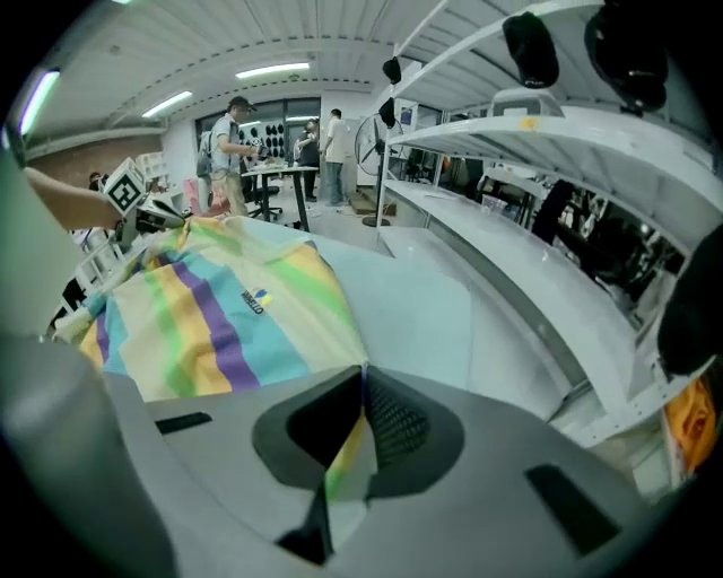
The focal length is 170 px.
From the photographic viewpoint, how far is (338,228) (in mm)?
2131

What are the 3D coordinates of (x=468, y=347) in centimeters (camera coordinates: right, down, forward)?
(10.3, 6.2, 14.7)

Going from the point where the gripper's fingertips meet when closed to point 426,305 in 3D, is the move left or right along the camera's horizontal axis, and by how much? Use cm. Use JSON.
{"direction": "right", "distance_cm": 8.0}

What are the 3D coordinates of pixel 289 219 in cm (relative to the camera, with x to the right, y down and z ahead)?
(-111.1, -97.2, 233.9)

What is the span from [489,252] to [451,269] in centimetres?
73.9

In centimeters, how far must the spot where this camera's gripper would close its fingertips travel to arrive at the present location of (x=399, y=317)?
8.4

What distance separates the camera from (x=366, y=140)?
333.5cm

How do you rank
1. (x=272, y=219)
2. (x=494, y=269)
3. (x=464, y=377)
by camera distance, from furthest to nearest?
(x=272, y=219)
(x=494, y=269)
(x=464, y=377)

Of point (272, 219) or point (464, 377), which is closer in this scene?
point (464, 377)

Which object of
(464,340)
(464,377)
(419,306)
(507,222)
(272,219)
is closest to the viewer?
(464,377)

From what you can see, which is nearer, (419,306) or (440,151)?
(419,306)

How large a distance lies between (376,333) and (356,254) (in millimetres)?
151

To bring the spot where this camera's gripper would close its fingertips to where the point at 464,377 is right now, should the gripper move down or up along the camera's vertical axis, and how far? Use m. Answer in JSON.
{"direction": "down", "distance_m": 0.027}

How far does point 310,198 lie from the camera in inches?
129.03

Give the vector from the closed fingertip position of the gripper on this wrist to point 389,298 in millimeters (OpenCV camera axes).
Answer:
(37, -36, 92)

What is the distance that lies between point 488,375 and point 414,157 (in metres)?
5.131

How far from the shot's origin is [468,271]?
1184 mm

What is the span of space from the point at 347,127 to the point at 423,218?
3.031 metres

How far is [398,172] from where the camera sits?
13.320 ft

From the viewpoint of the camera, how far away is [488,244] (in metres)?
0.497

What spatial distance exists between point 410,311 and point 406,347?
4.7cm

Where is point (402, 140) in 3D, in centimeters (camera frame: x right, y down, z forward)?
(27.3, -102.1, 97.9)

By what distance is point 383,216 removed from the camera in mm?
2678

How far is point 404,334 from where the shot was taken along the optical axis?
160mm

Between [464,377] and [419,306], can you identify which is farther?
[419,306]

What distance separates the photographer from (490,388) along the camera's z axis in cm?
51.8

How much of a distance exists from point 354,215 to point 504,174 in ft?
6.973
